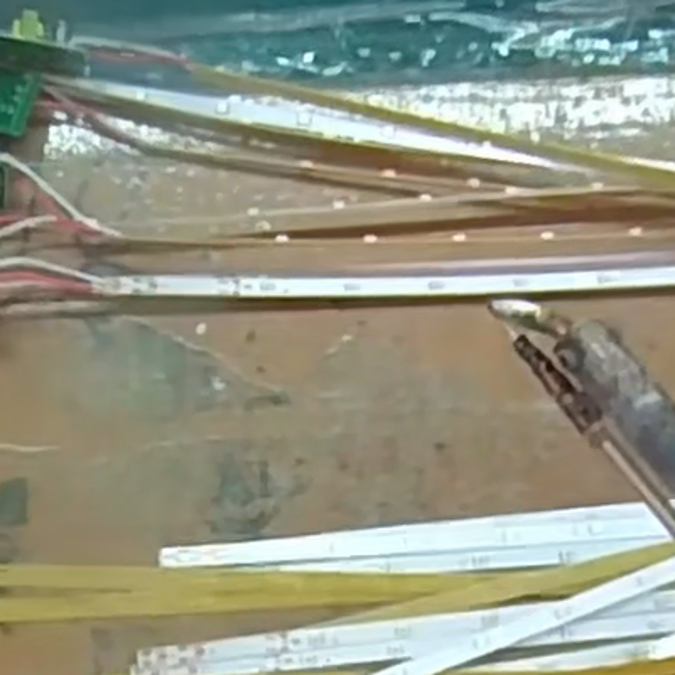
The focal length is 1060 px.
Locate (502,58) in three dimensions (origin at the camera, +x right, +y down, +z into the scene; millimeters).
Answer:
(51, -89, 343)

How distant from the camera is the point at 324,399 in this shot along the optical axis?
12.81 inches

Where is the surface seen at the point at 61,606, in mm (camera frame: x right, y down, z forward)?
(-82, 80, 311)

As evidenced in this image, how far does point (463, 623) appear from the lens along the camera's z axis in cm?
31.7

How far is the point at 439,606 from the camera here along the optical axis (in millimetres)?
318

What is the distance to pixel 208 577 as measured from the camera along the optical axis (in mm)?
313

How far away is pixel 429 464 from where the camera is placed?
0.325 metres

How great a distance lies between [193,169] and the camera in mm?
328

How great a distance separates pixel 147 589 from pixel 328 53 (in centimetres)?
17.5

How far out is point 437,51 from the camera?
340 millimetres

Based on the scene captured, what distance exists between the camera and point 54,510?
1.025 feet

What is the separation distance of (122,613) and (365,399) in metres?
0.097

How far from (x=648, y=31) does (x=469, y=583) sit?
0.182 m

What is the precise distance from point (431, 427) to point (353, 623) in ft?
0.204

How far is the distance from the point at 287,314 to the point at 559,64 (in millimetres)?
118

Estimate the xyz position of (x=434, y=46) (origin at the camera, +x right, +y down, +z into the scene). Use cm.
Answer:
(3.0, -9.2, 34.1)

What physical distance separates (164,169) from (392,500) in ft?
0.404

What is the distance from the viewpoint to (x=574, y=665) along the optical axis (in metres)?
0.321
